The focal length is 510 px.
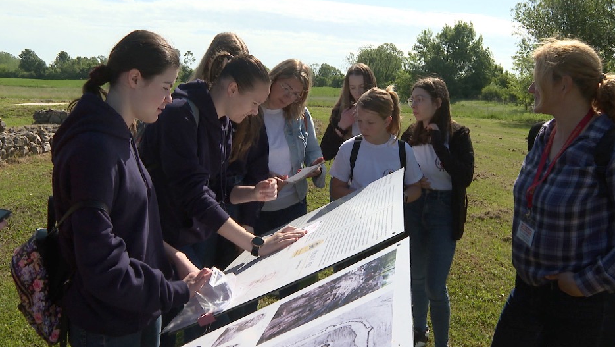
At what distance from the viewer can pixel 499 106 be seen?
4511cm

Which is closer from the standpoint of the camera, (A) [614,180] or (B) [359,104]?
(A) [614,180]

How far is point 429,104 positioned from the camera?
3728 mm

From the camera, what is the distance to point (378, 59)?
68295 millimetres

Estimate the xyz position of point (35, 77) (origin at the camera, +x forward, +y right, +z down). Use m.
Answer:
(63.73, -34.01, -12.03)

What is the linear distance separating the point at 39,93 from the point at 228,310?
1494 inches

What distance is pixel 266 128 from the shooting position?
3.53m

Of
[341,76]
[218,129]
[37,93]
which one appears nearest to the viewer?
[218,129]

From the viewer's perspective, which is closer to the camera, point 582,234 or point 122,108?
point 122,108

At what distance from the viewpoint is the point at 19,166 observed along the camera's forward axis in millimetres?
11169

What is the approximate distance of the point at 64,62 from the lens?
6105 cm

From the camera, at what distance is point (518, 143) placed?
62.8ft

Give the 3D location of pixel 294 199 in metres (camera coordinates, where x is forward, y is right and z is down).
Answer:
(3.61, -0.09, 0.18)

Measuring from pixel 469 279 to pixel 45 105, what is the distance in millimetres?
25782

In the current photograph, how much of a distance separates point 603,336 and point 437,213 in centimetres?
146

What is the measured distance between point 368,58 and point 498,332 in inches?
2598

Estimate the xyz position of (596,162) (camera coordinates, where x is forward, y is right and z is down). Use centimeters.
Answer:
(219, 125, -5)

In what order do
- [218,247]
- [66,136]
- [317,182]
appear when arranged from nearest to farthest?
[66,136] < [218,247] < [317,182]

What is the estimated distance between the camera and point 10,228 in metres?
6.92

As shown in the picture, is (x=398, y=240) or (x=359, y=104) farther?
(x=359, y=104)

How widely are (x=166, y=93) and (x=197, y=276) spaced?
0.72m

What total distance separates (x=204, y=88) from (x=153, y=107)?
614mm

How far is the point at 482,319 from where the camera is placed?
15.5ft
